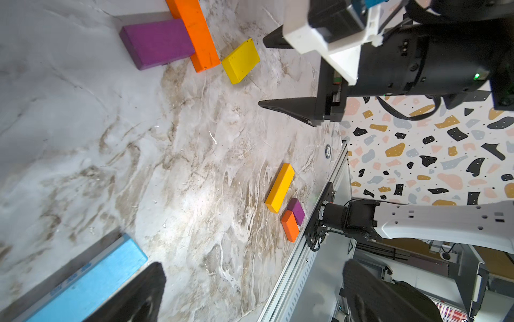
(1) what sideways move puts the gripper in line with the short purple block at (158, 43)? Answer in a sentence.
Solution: With respect to the gripper tips, the lateral displacement of the short purple block at (158, 43) is 0.086 m to the left.
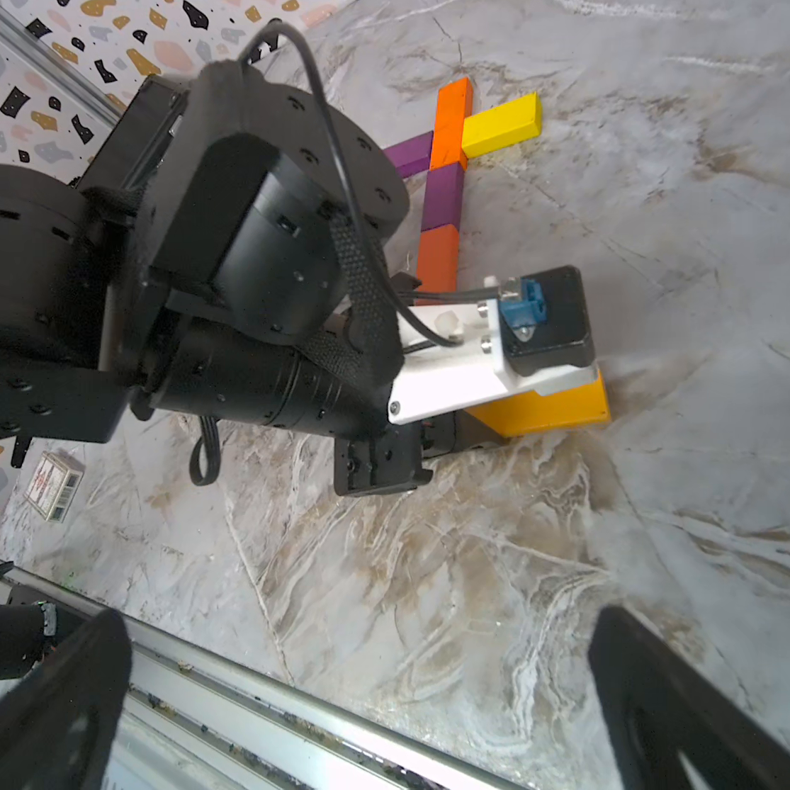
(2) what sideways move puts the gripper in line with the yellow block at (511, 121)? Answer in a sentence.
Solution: With respect to the gripper tips, the lateral displacement of the yellow block at (511, 121) is 0.113 m to the right.
